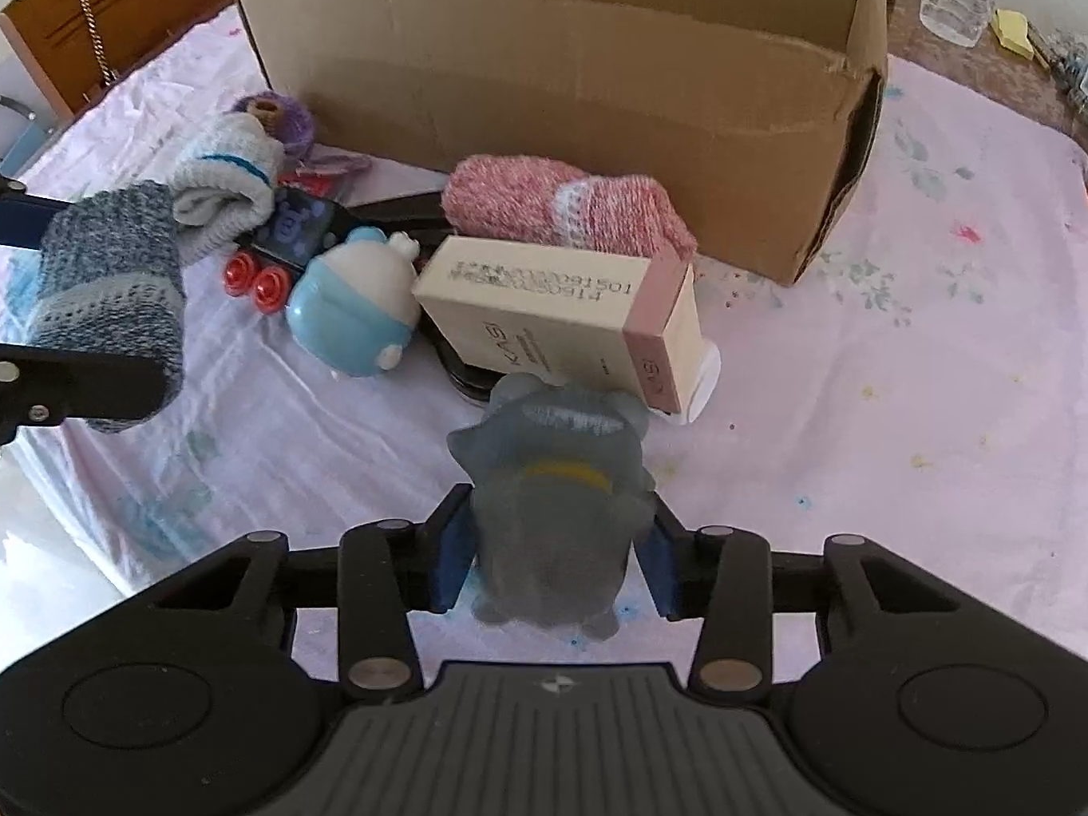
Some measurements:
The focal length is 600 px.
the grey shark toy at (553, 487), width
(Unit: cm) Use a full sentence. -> The estimated width of the grey shark toy at (553, 487) is 3.8cm.
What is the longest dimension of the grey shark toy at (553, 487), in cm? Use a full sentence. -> The physical length of the grey shark toy at (553, 487) comes to roughly 5.4cm.
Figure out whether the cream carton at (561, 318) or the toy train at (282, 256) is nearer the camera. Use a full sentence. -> Between the toy train at (282, 256) and the cream carton at (561, 318), the lens is nearest to the cream carton.
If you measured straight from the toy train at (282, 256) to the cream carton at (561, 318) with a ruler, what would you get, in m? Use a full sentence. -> Measured in 3D, the distance from the toy train at (282, 256) to the cream carton at (561, 318) is 0.124m.
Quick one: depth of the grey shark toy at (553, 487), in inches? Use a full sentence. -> Looking through the camera, the grey shark toy at (553, 487) is about 4.8in away.
